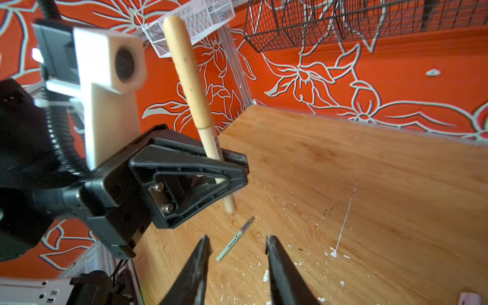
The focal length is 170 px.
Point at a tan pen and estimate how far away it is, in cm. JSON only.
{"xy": [175, 31], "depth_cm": 8.9}
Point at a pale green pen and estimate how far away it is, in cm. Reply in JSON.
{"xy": [231, 244], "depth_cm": 41.1}
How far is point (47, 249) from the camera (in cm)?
52.5
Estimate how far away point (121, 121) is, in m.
0.133
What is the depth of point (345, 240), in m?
0.338
